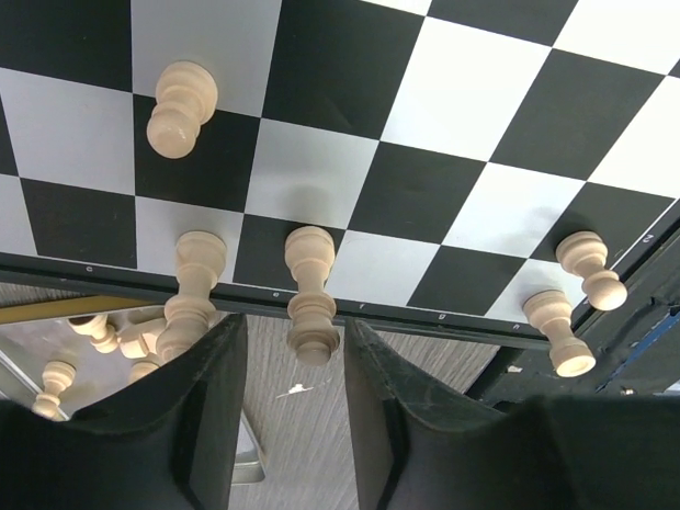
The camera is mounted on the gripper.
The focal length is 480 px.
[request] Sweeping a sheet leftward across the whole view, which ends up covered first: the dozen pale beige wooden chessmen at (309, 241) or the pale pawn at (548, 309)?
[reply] the pale pawn
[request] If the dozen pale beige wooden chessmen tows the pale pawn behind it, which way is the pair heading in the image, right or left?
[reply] left
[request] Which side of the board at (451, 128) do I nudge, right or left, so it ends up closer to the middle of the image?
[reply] right
